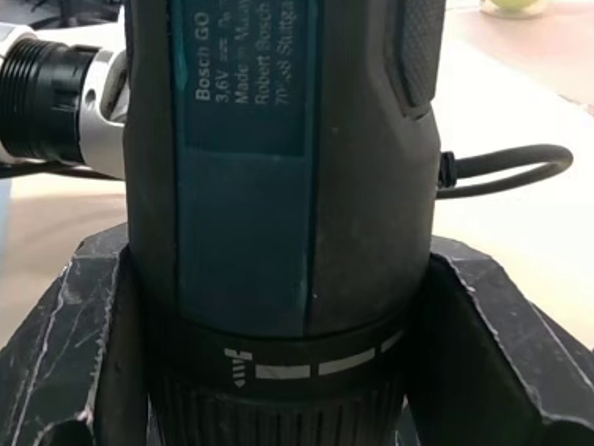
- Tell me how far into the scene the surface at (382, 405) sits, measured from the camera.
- 3.3 inches, roughly.
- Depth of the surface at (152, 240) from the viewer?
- I'd say 2.9 inches.
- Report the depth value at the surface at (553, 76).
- That's 19.4 inches.
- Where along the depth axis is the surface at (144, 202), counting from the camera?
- It's about 2.8 inches away.
